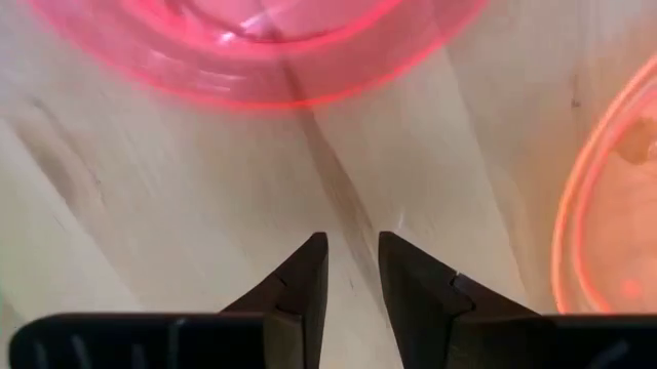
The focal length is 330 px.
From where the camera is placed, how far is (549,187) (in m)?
0.121

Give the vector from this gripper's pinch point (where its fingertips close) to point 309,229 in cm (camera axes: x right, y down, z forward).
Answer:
(-1.7, -0.3, 1.5)

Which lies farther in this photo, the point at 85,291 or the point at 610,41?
the point at 85,291

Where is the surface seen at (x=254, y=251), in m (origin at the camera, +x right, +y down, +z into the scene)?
(-0.027, 0.024, 0.126)

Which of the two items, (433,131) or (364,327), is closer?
(433,131)

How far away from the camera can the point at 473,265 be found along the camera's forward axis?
12.9cm

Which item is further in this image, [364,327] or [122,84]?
[364,327]

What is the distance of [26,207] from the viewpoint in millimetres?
119

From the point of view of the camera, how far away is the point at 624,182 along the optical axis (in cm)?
12.1

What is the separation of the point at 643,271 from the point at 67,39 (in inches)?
8.81

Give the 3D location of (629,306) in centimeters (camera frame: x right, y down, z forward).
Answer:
(12.5, 5.0, 13.6)

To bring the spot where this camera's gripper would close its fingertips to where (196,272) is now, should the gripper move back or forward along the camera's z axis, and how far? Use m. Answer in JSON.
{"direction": "forward", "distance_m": 0.018}

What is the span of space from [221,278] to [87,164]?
0.062m

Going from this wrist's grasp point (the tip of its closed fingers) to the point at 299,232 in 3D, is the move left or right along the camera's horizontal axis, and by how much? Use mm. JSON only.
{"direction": "left", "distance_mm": 21}

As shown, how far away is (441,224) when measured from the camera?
0.124m

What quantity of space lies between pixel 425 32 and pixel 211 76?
0.070 meters

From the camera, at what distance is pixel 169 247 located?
0.124m

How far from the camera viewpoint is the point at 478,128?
114 millimetres

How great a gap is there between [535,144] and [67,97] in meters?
0.160

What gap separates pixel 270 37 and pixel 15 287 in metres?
0.136

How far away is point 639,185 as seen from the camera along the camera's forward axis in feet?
0.399

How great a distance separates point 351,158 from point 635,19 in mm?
100

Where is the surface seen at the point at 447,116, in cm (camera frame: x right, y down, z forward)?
(4.1, -2.4, 11.3)

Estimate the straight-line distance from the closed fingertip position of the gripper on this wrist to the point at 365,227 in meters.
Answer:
0.016

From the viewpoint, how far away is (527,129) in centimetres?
11.5
